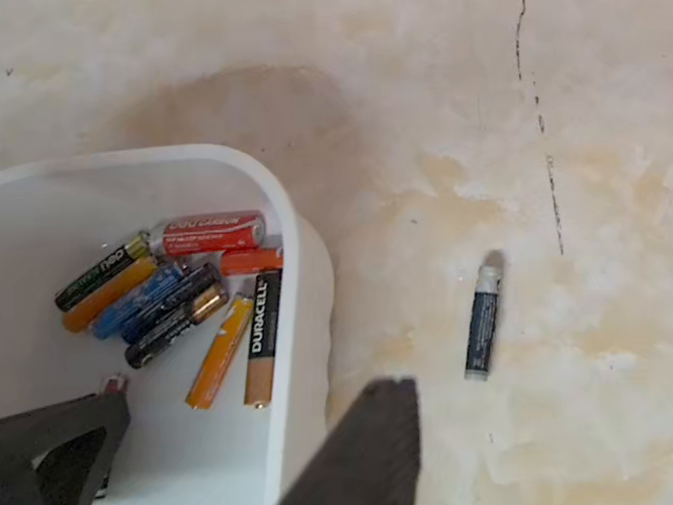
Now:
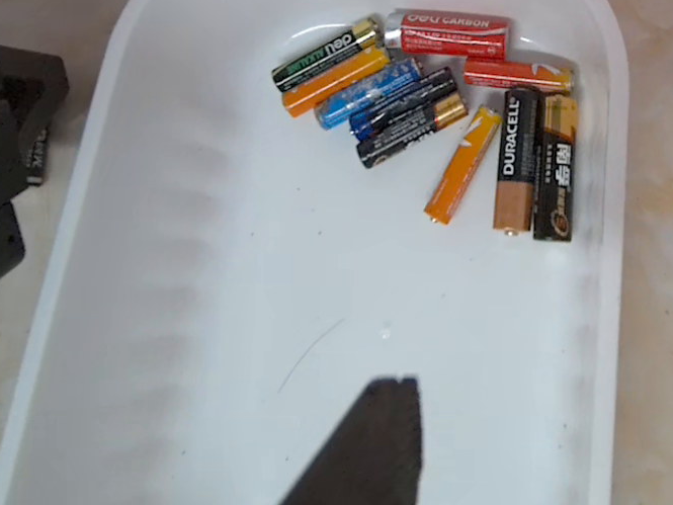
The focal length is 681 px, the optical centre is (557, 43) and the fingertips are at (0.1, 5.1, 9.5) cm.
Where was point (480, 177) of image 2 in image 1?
[236, 359]
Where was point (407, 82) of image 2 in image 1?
[171, 284]
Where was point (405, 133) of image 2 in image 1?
[168, 330]
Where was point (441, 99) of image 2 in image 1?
[200, 294]
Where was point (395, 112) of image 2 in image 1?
[160, 313]
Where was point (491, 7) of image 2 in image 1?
[239, 205]
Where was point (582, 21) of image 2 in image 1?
[278, 212]
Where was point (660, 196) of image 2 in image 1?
[396, 346]
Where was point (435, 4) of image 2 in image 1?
[193, 210]
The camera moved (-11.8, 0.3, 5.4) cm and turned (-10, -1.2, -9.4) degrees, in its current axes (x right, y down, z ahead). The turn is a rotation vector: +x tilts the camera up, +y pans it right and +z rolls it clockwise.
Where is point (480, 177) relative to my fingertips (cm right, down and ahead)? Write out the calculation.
Match in image 1: (236, 359)
Lens distortion: small
With the camera's turn undone = (236, 359) rotated by (10, 1.2, 9.4) degrees = (236, 172)
Parallax in x = 236 - 480 = -244 px
Pixels from centre = 236 - 557 = -321 px
Depth = (focal length × move right - pixels from centre × move ahead) / parallax = (681 × (-11.8) - (-321) × 5.4) / (-244) = (-8035.8 - (-1733.4)) / (-244) = -6302.4 / (-244) = 25.8 cm
Right of the camera ≈ -3.0 cm
Down from the camera ≈ 4.8 cm
From the fingertips = (right, down, depth) - fingertips = (-3.0, 4.8, 25.8) - (0.1, 5.1, 9.5) = (-3.1, -0.3, 16.3) cm
Would the fingertips close on that exact spot? no
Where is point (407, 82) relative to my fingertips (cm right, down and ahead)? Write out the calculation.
Match in image 1: (171, 284)
Lens distortion: small
With the camera's turn undone = (171, 284) rotated by (10, 1.2, 9.4) degrees = (180, 95)
Parallax in x = 180 - 407 = -227 px
Pixels from centre = 180 - 557 = -377 px
Depth = (focal length × move right - pixels from centre × move ahead) / parallax = (681 × (-11.8) - (-377) × 5.4) / (-227) = (-8035.8 - (-2035.8)) / (-227) = -6000 / (-227) = 26.4 cm
Right of the camera = (x - centre x) × depth / focal length = (407 - 557) × 26.4 / 681 = -5.8 cm
Down from the camera = (y - centre y) × depth / focal length = (82 - 43) × 26.4 / 681 = 1.5 cm
From the fingertips = (right, down, depth) - fingertips = (-5.8, 1.5, 26.4) - (0.1, 5.1, 9.5) = (-5.9, -3.6, 16.9) cm
Would the fingertips close on that exact spot? no
